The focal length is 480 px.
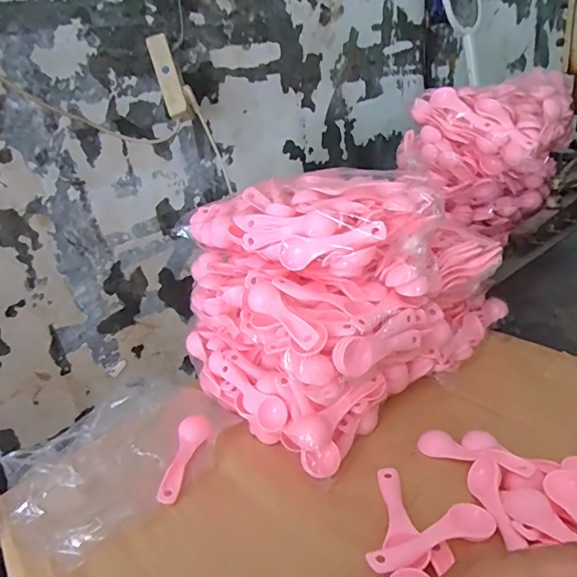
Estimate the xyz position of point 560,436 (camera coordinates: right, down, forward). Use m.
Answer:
(0.283, 0.154, 0.497)

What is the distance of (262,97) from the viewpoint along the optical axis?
119.2 cm

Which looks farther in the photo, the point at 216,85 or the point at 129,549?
the point at 216,85

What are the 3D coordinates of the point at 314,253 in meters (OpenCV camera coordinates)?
(0.028, -0.037, 0.502)

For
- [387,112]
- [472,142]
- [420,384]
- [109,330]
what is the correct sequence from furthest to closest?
1. [387,112]
2. [109,330]
3. [472,142]
4. [420,384]

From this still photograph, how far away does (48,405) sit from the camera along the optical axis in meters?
1.054

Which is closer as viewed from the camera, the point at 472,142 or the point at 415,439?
the point at 415,439

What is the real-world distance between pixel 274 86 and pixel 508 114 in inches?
26.22

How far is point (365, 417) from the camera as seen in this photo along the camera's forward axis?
20.30 inches

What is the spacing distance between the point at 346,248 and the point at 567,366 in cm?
32.4

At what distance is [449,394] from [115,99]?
882 millimetres

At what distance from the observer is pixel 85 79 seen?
37.83 inches

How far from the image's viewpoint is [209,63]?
3.625 ft

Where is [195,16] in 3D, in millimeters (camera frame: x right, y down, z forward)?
(-206, -603, 1057)

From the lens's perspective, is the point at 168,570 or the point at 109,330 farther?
the point at 109,330

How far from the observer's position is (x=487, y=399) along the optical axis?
54.8cm

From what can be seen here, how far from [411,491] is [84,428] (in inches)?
14.90

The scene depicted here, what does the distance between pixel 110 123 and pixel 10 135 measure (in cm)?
19.2

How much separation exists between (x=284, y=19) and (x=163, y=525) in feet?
3.830

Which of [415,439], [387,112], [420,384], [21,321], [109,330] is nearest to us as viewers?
[415,439]

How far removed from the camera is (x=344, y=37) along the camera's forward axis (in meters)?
1.311

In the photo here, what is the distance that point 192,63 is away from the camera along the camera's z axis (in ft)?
3.526

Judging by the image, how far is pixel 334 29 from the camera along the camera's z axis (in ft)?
4.230
